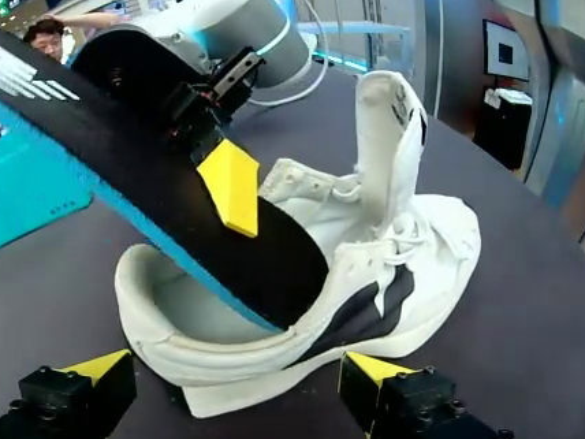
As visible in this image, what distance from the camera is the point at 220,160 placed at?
123 millimetres

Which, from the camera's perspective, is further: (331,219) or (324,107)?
(324,107)

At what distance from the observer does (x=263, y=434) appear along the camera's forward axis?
0.507ft

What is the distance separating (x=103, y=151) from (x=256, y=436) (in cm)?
18.9

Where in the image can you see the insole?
[79,116]

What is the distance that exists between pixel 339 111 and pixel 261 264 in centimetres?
48.2

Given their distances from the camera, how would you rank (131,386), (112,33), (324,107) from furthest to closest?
(324,107)
(112,33)
(131,386)

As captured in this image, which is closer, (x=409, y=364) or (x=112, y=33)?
(x=112, y=33)

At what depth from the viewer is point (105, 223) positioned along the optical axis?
0.33 metres

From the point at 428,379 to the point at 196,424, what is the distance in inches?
6.66

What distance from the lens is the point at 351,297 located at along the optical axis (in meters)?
0.14

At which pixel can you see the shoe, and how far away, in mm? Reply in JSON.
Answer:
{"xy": [379, 282], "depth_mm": 150}

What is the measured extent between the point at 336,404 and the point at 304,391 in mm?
26

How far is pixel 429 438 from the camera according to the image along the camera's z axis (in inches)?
1.85

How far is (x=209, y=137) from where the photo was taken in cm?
13.1

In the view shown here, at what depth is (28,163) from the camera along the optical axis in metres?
0.27

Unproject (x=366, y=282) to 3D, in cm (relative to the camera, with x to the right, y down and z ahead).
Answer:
(3.9, 3.1, 14.2)

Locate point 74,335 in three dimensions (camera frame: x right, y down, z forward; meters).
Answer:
(-0.208, 0.111, 0.205)

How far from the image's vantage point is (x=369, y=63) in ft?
9.56
